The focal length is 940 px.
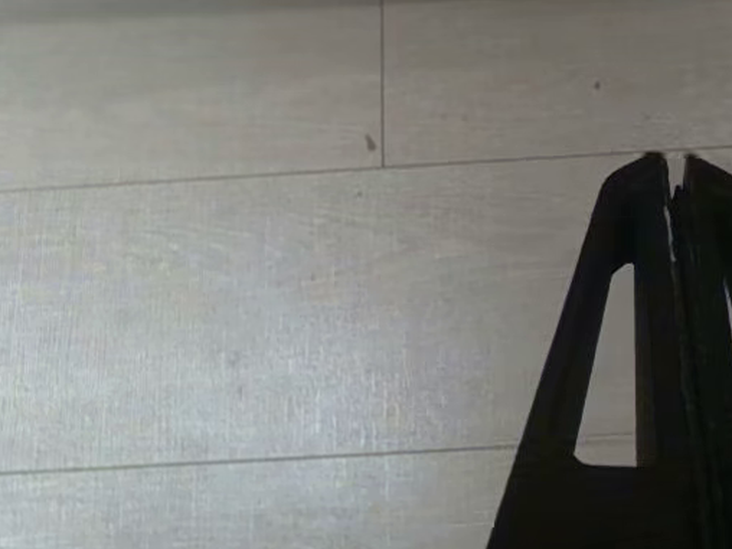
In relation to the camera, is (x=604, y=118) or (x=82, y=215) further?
(x=82, y=215)

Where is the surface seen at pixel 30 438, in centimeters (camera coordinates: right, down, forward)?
(-21.8, 10.9, 70.8)

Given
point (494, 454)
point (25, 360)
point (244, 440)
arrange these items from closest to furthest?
point (494, 454) → point (244, 440) → point (25, 360)

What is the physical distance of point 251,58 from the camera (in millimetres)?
713

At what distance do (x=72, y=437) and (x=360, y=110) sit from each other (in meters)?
0.295

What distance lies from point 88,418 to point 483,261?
0.287 m

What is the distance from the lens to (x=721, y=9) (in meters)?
0.630

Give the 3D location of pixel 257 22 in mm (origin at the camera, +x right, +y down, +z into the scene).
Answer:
(-76, -186, 716)

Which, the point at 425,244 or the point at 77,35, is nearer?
the point at 425,244

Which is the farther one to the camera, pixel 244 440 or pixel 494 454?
pixel 244 440

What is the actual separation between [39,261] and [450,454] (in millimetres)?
321

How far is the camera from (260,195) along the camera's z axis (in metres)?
0.695

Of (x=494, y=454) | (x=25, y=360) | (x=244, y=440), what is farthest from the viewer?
(x=25, y=360)

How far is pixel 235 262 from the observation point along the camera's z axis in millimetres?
691

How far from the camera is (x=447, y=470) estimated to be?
2.074ft

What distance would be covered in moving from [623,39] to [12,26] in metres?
0.452

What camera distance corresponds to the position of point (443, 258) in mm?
655

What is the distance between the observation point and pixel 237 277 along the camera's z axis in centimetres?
69.0

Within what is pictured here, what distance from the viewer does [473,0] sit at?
26.69 inches

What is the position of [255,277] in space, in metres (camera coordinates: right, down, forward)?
(-0.071, 0.001, 0.686)

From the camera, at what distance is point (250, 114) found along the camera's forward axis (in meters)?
0.706

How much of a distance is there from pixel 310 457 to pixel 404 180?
7.79 inches

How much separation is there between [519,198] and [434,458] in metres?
0.186
